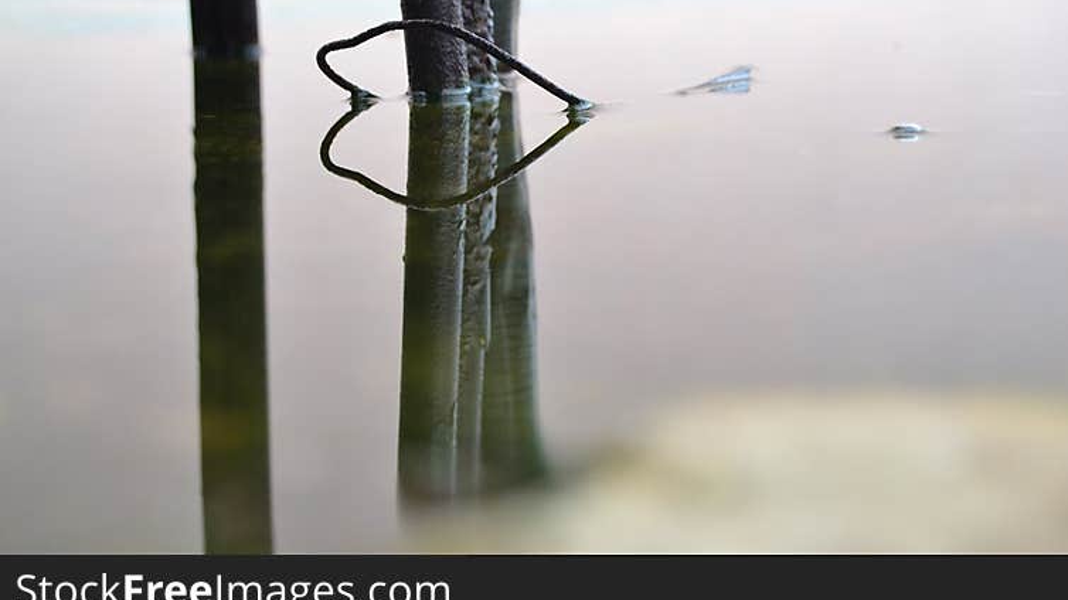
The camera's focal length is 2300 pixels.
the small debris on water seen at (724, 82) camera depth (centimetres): 117
